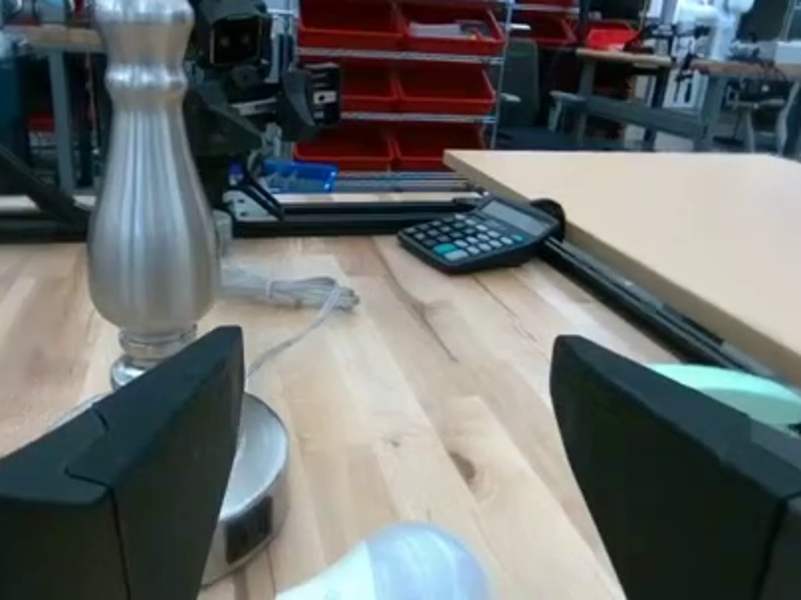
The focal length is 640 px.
Query: To get to the bulb at (411, 563), must the silver stand at (151, 232) move right or left in the picture?
Result: Right.
Query: If the gripper moves 4 centimeters straight forward, do its fingertips overshoot the position level with the bulb at (411, 563)? Return a boolean.
Result: False
Query: Up or down: where is the silver stand at (151, 232) in the image relative to the bulb at (411, 563)?
Result: Up.
